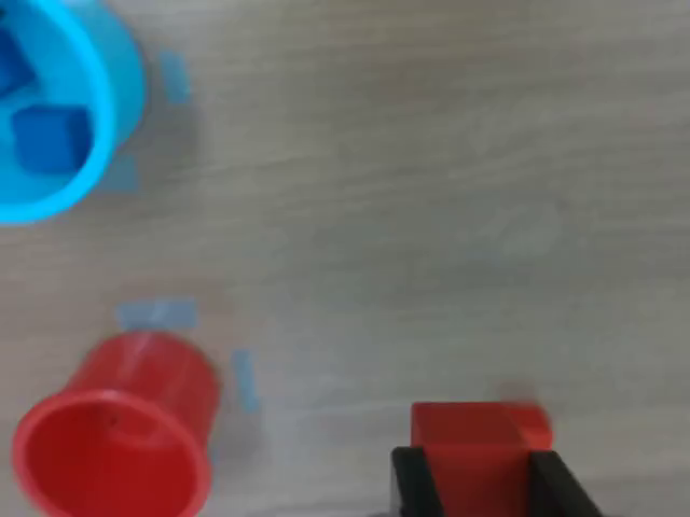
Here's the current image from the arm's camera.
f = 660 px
**Pixel (308, 109) is how far from the camera? Use centimetres. Leave out the unit.**
32.0

**What distance is pixel (374, 25) from the camera at? Use centimetres. Leave out the unit.**
30.4

**Not the pixel distance, the real one: how far is pixel (364, 149) from pixel (374, 25)? Use centimetres. Leave out the unit.**
5.8

**What's the distance between pixel (73, 415) and pixel (270, 31)? Use centimetres. Leave out the unit.**
23.1

**I want to know how far pixel (508, 316) is from pixel (432, 178). Use centimetres. Leave out the unit.**
9.2

